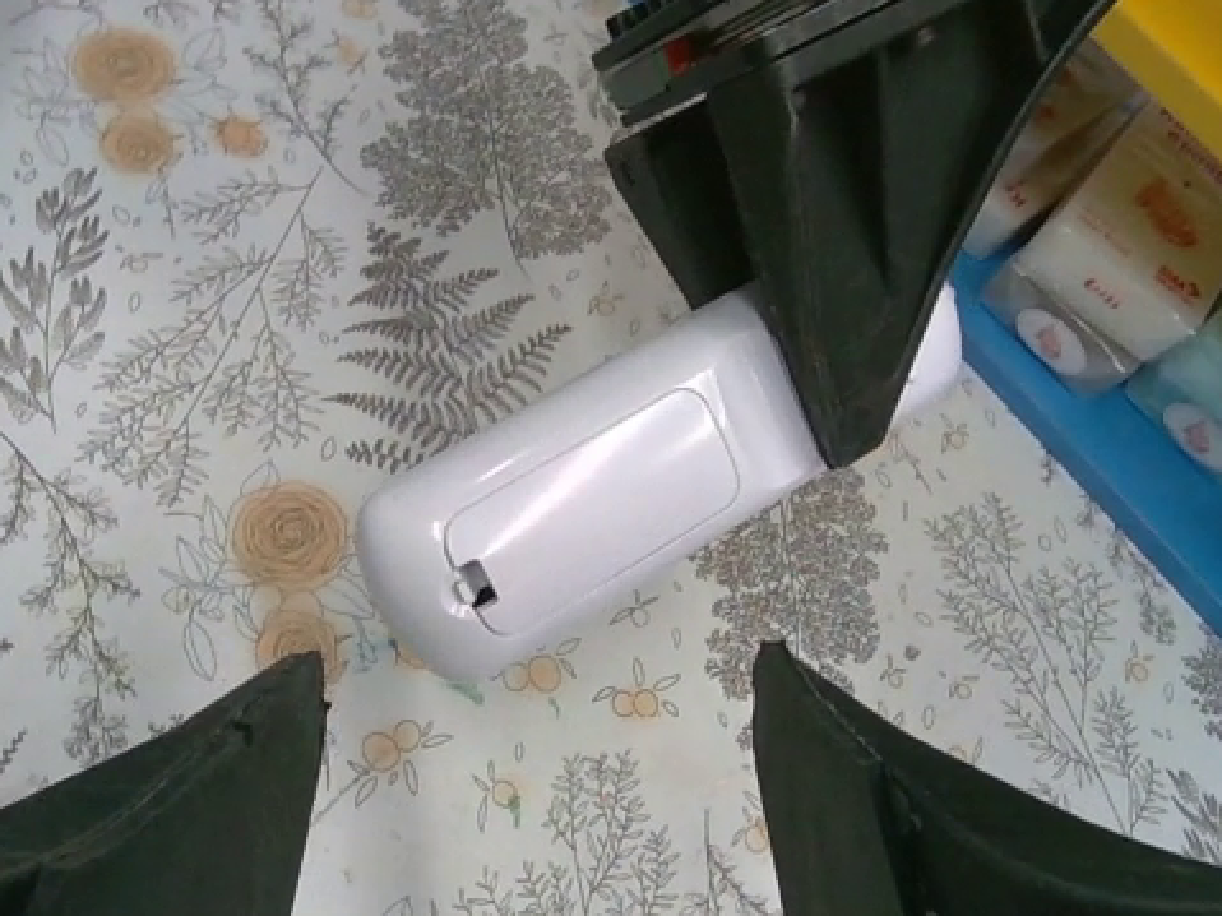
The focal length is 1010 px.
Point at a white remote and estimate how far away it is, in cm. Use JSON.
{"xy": [514, 534], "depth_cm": 19.2}
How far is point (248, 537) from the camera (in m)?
0.34
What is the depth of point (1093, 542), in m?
0.42
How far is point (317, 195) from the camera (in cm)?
39.7
